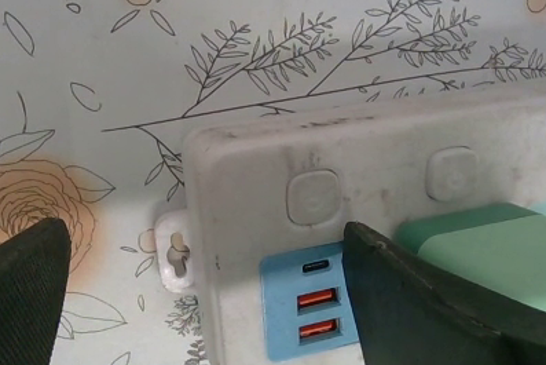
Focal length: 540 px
the white power strip lateral displacement (meters; positive means right) = +0.02
